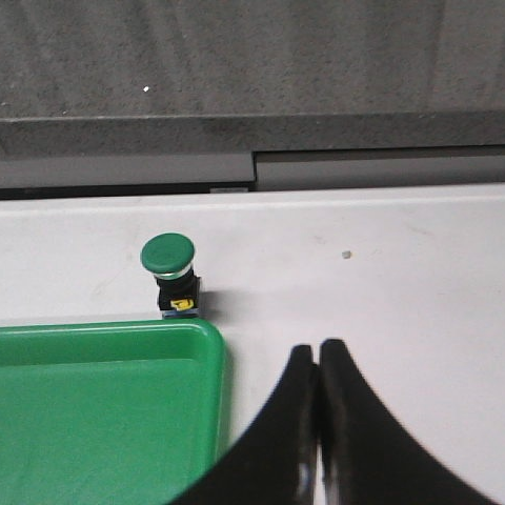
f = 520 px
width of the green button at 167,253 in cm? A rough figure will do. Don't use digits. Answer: Four centimetres
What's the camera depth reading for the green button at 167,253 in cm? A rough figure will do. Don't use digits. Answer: Thirty-eight centimetres
